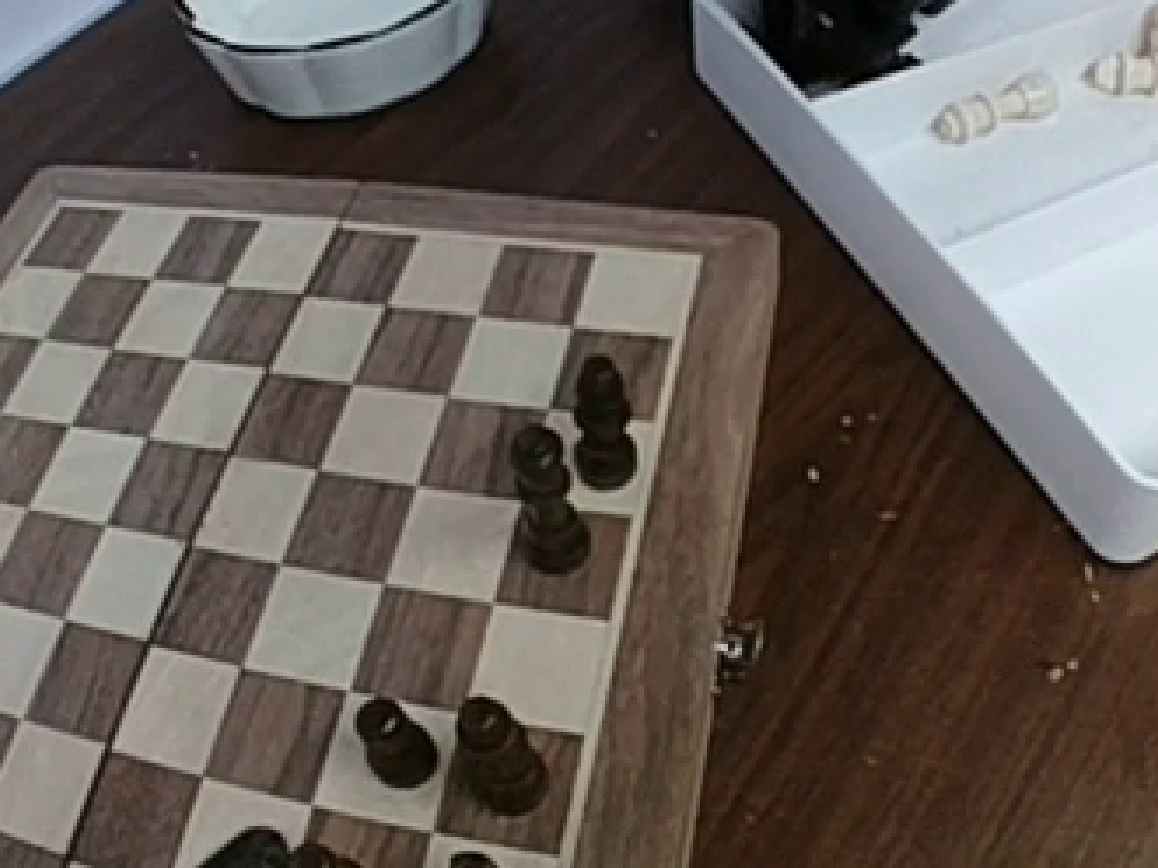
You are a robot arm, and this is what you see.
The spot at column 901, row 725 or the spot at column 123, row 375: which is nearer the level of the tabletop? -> The spot at column 901, row 725
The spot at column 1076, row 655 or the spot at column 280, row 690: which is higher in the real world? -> The spot at column 280, row 690
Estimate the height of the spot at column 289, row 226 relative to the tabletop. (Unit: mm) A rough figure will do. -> 26 mm
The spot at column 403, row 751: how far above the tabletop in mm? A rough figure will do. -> 36 mm
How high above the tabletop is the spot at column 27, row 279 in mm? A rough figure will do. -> 26 mm
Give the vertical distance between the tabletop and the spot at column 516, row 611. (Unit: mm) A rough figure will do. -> 25 mm
